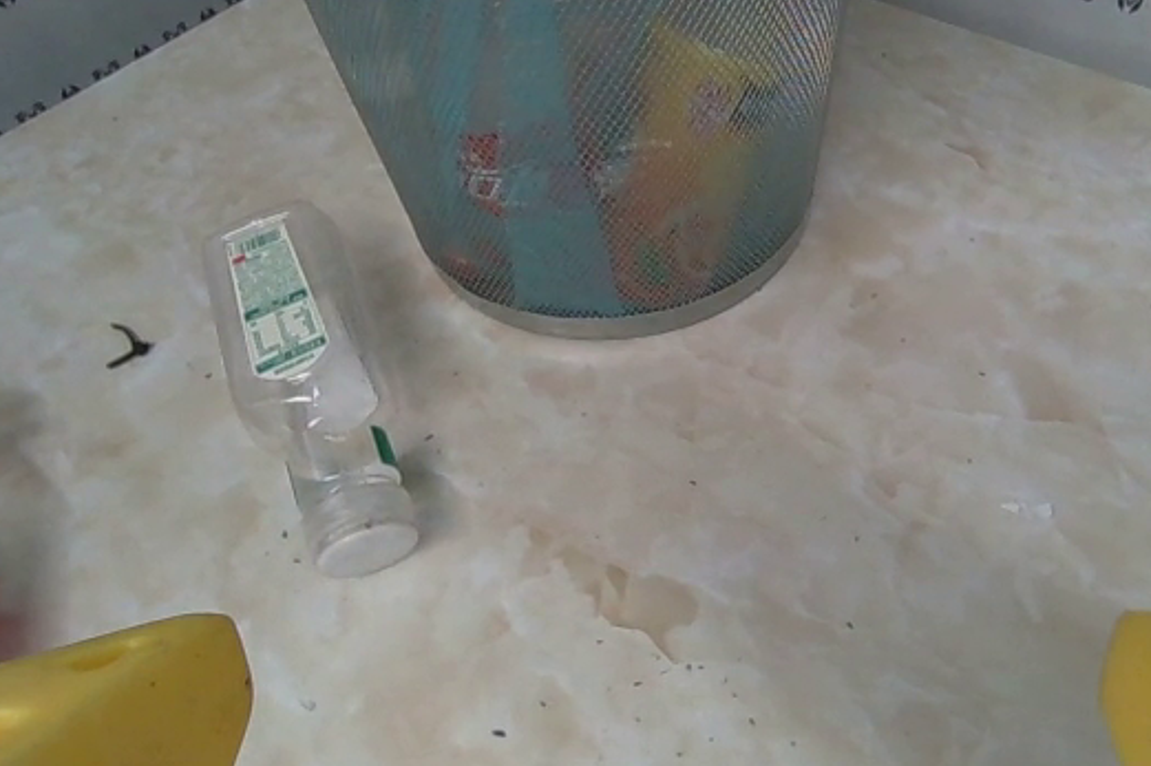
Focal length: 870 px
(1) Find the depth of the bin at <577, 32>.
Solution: 27.4 cm
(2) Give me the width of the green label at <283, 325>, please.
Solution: 3.0 cm
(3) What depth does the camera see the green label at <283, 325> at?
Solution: 35.0 cm
